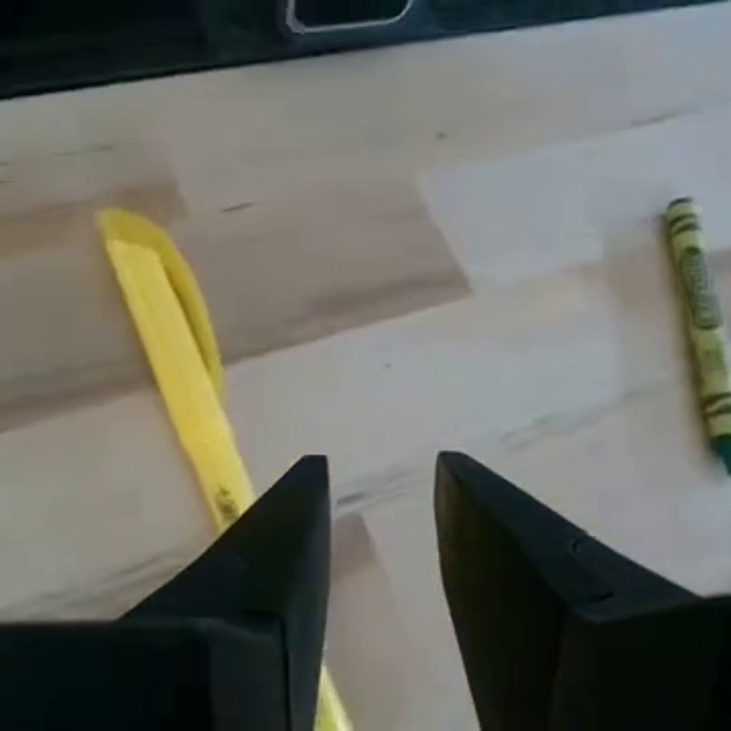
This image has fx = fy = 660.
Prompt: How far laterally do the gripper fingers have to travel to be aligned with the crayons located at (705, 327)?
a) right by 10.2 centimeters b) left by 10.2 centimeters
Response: a

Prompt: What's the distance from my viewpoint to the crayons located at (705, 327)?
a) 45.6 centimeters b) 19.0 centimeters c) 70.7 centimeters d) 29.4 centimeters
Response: b

